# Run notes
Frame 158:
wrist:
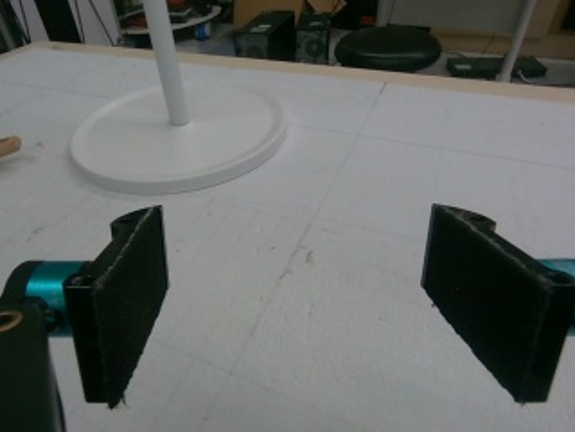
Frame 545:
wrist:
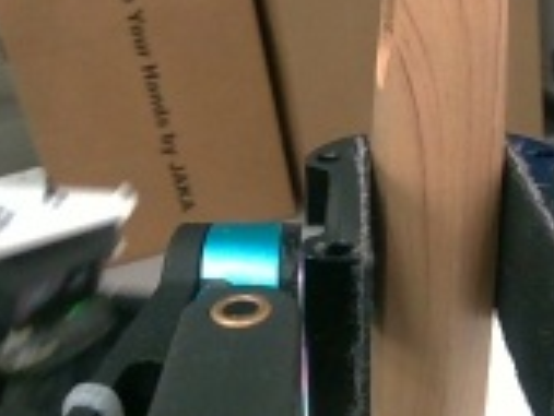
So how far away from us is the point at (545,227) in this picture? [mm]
about 80 millimeters
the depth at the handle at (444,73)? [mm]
about 89 millimeters
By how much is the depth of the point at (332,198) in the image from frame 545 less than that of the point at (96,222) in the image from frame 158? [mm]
190 millimeters
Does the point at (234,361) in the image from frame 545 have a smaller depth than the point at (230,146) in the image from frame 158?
yes
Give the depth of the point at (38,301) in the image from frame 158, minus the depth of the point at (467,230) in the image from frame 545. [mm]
-26 millimeters
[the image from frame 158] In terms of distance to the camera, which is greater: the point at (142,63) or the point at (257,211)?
the point at (142,63)
